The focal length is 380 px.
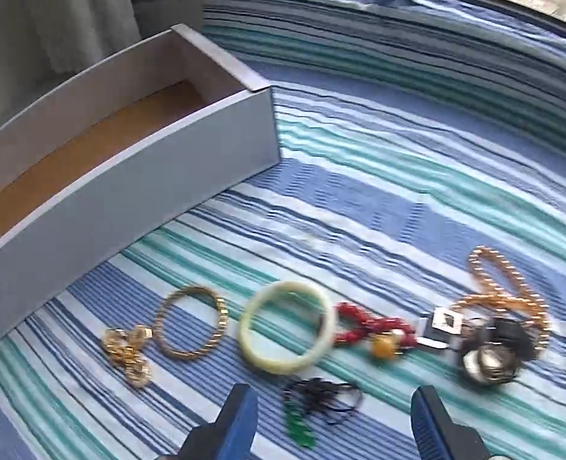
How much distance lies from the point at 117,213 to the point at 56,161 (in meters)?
0.279

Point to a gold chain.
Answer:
(129, 352)

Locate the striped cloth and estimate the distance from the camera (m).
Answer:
(520, 164), 0.371 m

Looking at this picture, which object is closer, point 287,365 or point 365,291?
point 287,365

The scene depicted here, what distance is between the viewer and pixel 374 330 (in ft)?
0.883

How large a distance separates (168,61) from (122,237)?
33.2 cm

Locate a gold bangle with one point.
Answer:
[189,321]

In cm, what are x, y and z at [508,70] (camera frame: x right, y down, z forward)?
(27.5, -22.0, 38.5)

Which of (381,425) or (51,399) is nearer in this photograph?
(381,425)

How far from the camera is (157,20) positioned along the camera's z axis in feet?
2.306

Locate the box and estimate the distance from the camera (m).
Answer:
(107, 200), 0.318 m

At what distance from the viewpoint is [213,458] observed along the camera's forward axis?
0.238 feet

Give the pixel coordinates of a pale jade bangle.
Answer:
(288, 326)

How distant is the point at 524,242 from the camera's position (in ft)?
1.001

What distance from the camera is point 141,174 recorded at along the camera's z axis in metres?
0.321

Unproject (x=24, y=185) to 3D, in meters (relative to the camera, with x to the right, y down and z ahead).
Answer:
(-0.410, -0.089, 0.486)

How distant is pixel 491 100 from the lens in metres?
0.425

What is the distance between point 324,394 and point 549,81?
0.449 m

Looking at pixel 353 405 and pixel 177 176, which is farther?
pixel 177 176

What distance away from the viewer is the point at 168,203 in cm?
36.0

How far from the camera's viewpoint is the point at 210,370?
10.73 inches

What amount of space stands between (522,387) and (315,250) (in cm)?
21.1
